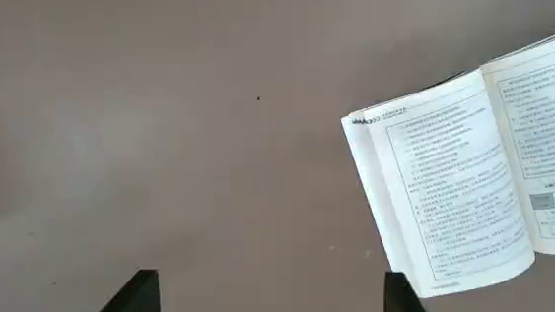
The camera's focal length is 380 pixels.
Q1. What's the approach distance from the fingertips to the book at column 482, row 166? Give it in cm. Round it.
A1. Roughly 26 centimeters.

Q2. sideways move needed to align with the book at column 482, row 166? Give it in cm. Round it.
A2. 21 centimeters right.

